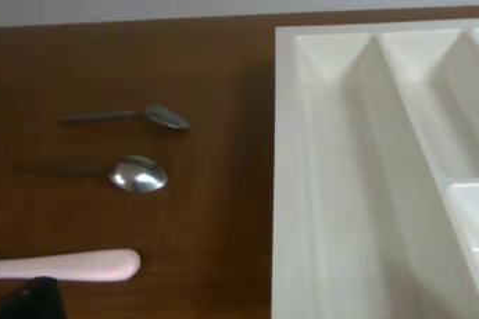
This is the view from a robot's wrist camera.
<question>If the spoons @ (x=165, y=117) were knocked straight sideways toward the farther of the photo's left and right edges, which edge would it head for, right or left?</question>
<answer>right</answer>
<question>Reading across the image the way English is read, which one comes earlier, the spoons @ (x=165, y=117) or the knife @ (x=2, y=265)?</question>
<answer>the knife</answer>
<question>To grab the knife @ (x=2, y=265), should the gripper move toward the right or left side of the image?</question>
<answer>left</answer>
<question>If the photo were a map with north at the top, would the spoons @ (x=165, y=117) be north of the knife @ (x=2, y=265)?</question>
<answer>yes</answer>
